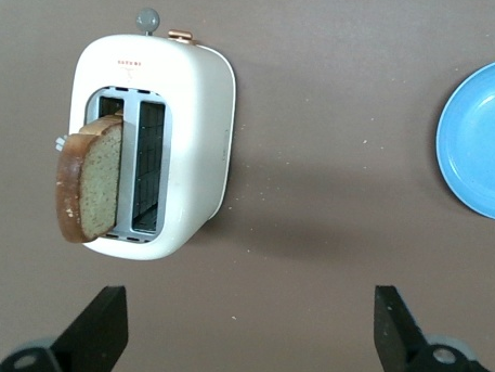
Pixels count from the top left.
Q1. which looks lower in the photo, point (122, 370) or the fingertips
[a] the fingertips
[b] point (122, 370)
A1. b

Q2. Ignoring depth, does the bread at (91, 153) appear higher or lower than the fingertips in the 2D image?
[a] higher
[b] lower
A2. a

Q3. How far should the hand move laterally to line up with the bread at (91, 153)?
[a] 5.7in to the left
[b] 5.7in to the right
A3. a

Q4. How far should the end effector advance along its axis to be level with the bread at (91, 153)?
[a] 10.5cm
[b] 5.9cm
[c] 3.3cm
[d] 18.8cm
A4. d

